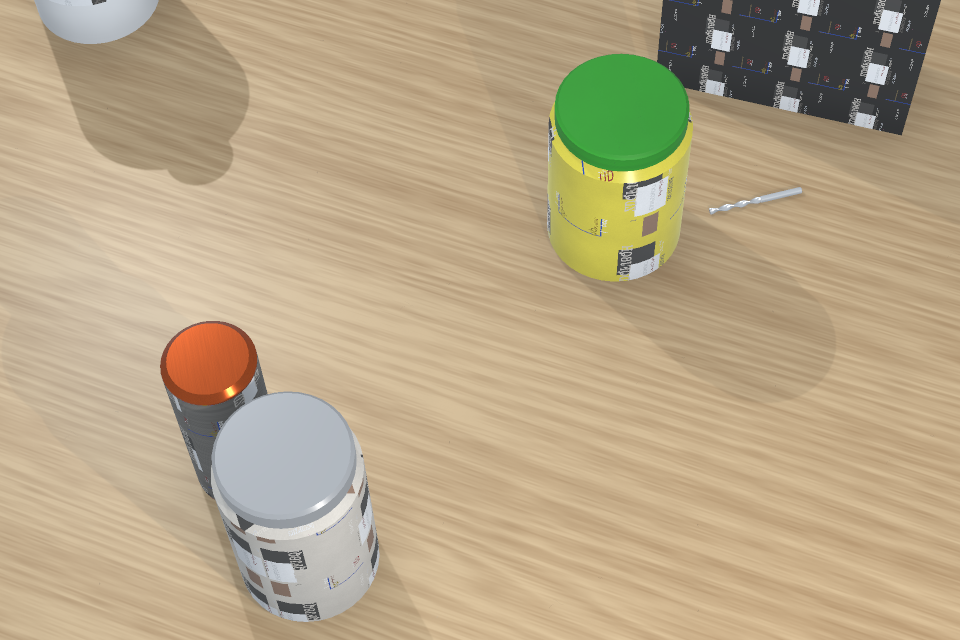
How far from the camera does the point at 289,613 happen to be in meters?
1.02

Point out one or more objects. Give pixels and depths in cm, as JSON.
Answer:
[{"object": "jar", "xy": [296, 505], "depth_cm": 91.7}]

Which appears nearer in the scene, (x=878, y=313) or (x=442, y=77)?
(x=878, y=313)

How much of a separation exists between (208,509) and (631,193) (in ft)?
1.04

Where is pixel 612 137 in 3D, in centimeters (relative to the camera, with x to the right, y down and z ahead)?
(7.7, -10.7, 104.2)

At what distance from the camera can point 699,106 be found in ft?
4.00

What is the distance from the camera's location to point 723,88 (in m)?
1.22

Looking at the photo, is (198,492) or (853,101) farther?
(853,101)

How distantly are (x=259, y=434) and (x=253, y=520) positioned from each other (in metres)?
0.05

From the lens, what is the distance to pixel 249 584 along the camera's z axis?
101.4 cm

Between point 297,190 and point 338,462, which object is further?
point 297,190

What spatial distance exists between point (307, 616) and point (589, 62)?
36.7 cm

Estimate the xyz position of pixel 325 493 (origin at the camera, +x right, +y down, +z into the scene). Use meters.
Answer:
(-0.080, 0.089, 0.920)

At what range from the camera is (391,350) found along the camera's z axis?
112.5 centimetres

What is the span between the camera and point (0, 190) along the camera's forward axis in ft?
3.93

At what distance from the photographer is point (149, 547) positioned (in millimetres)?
1059

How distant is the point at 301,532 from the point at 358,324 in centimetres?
23.4

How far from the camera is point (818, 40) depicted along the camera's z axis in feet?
3.77
